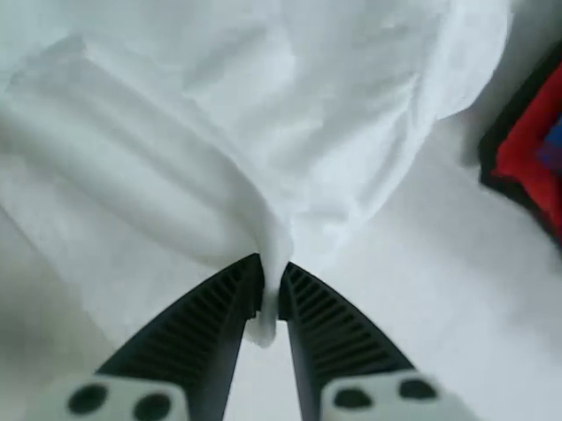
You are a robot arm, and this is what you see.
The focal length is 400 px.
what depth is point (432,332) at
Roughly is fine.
20 cm.
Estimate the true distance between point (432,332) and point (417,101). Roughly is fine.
11 cm.
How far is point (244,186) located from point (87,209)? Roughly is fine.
7 cm.
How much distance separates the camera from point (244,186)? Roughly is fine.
16 cm.
